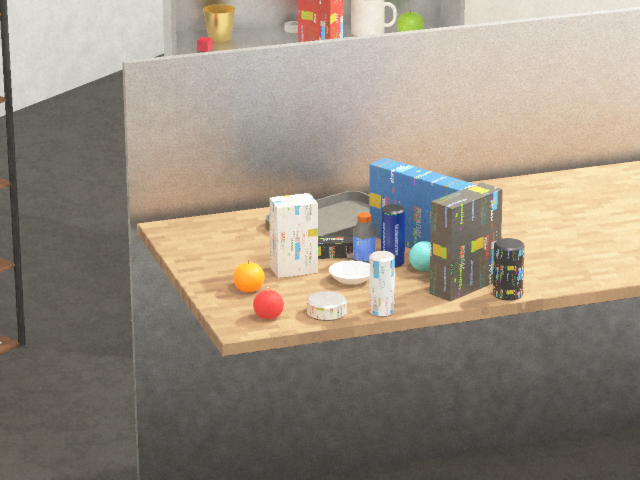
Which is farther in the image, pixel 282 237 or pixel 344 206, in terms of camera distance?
pixel 344 206

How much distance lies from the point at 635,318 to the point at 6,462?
64.94 inches

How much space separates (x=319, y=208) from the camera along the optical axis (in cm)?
570.2

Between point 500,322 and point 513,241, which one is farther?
point 500,322

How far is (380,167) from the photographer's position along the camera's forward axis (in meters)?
5.468

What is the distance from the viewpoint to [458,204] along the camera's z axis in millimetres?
5143

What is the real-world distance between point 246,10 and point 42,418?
4.090 feet

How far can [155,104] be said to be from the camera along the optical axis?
5564 millimetres

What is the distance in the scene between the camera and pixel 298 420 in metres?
5.992

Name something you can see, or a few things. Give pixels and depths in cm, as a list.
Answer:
- bottle [363,238]: 535.4 cm

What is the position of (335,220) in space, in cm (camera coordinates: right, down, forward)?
(3.6, -4.5, 563.2)

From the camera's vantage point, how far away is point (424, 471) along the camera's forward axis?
6097 millimetres

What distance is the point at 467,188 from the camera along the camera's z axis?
5230 millimetres

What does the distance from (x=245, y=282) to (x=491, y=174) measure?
3.080 feet

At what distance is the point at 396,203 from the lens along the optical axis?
546.8cm

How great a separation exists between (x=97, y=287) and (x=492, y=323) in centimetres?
156.3

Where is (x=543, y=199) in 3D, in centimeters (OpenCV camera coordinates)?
(53.3, -9.7, 576.0)

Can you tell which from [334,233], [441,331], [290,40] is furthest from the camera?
[290,40]
